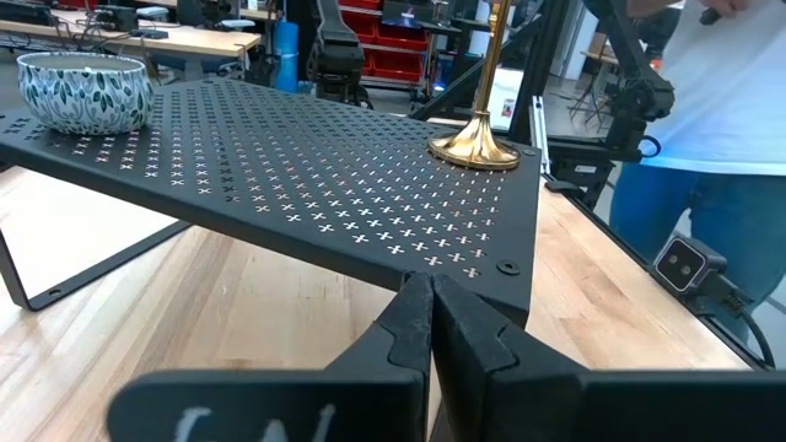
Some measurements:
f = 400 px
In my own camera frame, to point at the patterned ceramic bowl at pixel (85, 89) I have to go up.
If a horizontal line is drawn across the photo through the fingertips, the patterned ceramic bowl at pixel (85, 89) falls above it.
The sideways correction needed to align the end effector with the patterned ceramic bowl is 7in to the left.
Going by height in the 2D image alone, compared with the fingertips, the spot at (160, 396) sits lower.
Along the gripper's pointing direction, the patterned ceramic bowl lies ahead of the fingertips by 5in.
